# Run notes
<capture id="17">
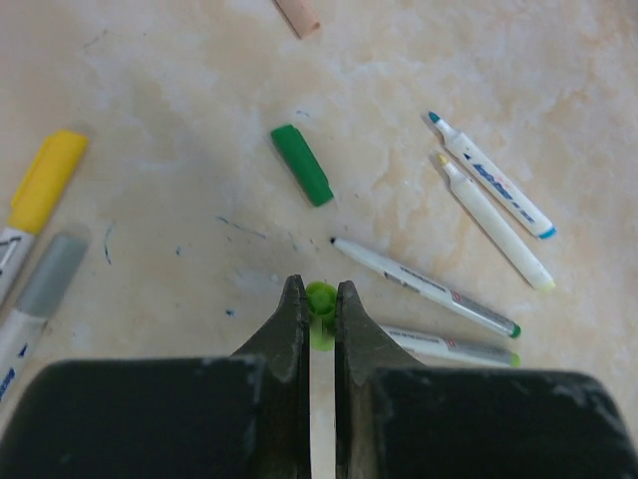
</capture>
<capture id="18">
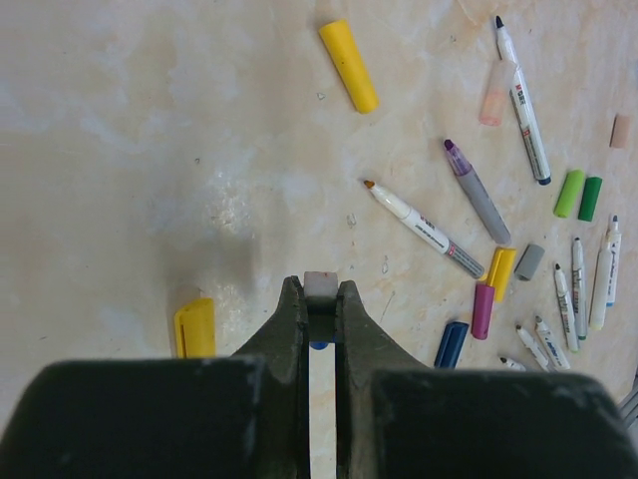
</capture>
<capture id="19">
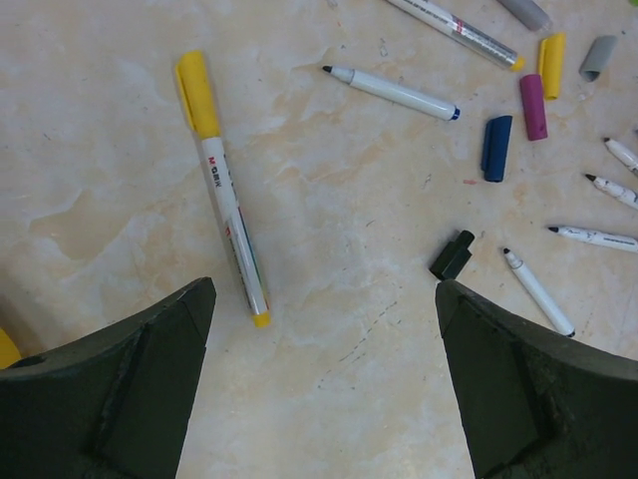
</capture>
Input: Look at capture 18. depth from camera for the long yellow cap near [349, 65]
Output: 170 mm.
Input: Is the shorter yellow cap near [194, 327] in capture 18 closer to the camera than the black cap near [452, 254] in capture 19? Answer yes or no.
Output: Yes.
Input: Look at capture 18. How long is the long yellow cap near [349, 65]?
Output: 41 mm.
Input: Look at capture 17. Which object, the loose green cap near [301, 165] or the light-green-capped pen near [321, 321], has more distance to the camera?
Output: The loose green cap.
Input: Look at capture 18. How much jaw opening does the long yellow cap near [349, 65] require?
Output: 12 mm.
